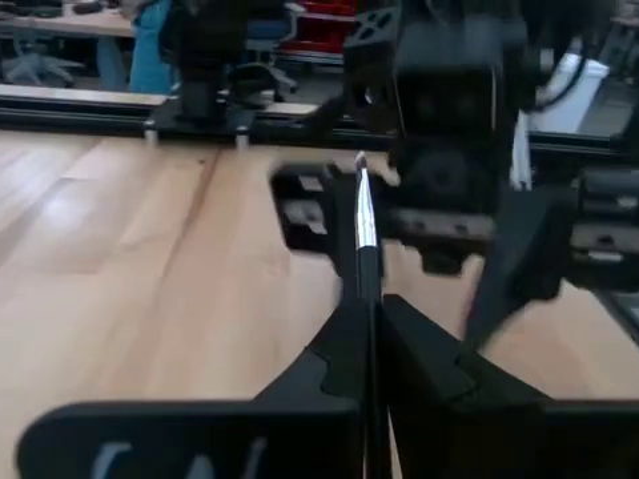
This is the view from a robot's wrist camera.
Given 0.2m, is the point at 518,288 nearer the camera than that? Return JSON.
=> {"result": true}
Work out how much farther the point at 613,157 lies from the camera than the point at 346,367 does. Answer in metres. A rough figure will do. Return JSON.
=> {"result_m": 0.50}
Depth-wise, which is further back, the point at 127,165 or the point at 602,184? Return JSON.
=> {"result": "point at 127,165"}
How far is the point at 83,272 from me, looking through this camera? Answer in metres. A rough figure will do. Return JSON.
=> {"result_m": 0.31}
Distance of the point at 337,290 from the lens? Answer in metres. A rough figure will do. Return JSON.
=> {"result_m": 0.32}
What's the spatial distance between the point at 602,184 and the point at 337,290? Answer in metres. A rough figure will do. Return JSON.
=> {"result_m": 0.19}
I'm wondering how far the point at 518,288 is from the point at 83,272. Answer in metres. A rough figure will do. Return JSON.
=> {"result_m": 0.29}
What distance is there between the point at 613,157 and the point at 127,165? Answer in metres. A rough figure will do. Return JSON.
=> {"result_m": 0.61}
